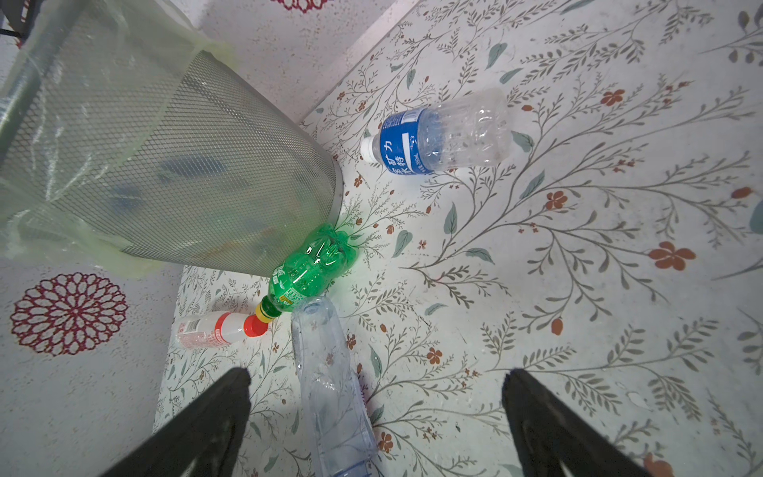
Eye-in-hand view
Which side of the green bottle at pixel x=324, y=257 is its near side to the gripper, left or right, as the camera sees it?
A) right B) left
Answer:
A)
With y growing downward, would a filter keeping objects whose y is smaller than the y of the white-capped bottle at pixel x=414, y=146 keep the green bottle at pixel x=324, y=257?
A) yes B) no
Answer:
B)
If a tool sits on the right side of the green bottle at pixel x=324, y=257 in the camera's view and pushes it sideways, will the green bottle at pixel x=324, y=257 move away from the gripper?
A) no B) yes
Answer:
B)
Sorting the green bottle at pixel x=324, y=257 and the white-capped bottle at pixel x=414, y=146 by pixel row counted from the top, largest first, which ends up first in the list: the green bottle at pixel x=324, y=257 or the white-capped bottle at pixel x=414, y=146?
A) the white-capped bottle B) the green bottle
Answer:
B)
